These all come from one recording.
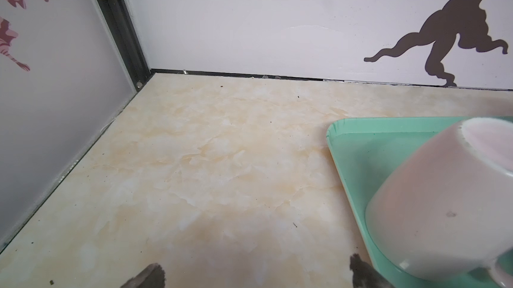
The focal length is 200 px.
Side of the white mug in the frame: right.
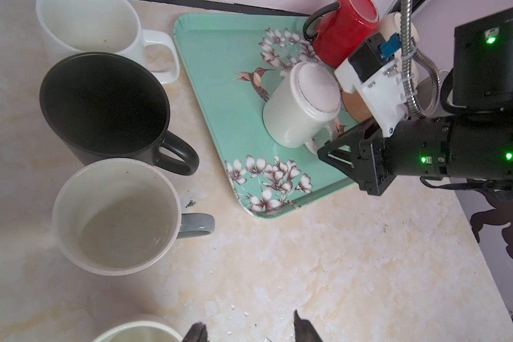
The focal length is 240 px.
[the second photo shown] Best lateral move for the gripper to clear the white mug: right.
